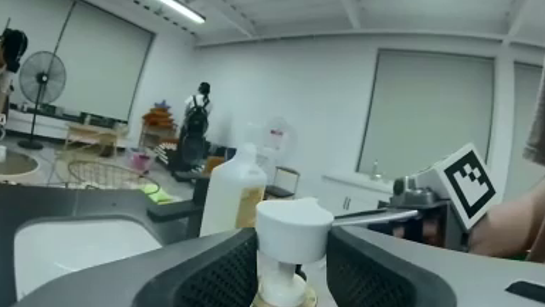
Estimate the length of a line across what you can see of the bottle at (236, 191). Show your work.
Real size: about 9.2 cm
Opposite edges: (208, 186), (261, 196)
Apparent size = sqrt((261 - 208)^2 + (196 - 186)^2) = 54 px
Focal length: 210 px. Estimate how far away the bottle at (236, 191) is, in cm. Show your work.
Distance = focal length * real size / apparent size = 210 * 9.2 / 54 = 35.8 cm
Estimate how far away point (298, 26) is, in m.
3.376
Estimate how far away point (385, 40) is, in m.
2.894
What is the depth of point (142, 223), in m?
0.461
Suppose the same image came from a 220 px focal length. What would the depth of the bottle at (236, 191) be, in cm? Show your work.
Distance = focal length * real size / apparent size = 220 * 9.2 / 54 = 37.5 cm
